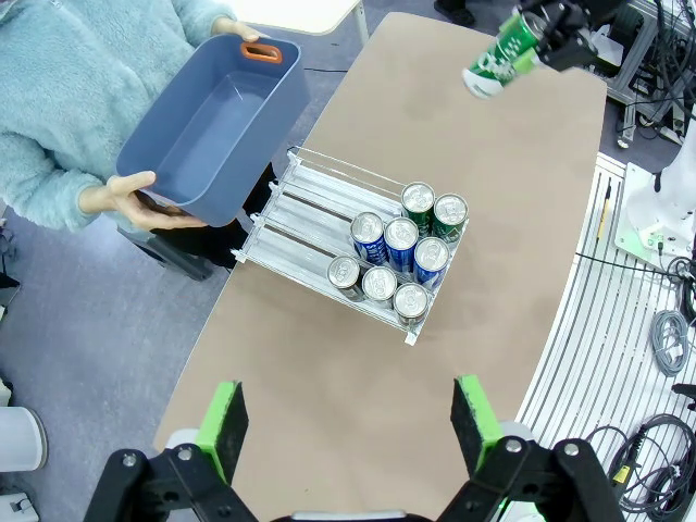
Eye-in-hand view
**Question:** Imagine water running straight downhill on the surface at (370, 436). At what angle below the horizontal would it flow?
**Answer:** about 0 deg

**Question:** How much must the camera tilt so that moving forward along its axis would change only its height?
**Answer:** about 18 deg

